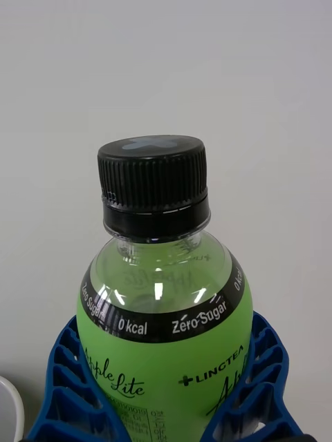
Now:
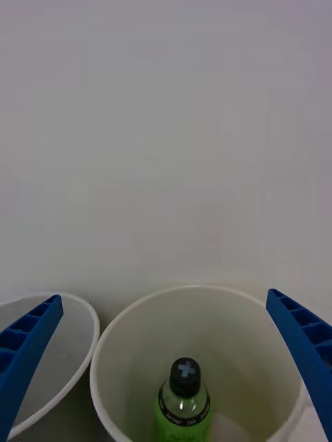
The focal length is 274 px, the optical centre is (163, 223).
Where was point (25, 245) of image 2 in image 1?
out of view
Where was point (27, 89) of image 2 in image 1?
out of view
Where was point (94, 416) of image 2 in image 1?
out of view
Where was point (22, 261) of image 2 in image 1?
out of view
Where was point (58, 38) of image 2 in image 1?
out of view
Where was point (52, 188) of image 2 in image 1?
out of view
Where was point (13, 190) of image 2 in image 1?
out of view
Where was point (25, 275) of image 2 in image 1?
out of view
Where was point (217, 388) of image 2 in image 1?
out of view
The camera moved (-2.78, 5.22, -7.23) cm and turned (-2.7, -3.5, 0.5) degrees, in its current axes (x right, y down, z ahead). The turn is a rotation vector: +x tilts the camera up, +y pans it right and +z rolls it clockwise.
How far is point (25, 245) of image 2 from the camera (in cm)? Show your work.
In image 1: out of view, so can't triangulate
Depth by eye ≈ 37.8 cm
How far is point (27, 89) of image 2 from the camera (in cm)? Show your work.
In image 1: out of view, so can't triangulate
Depth by eye ≈ 30.3 cm
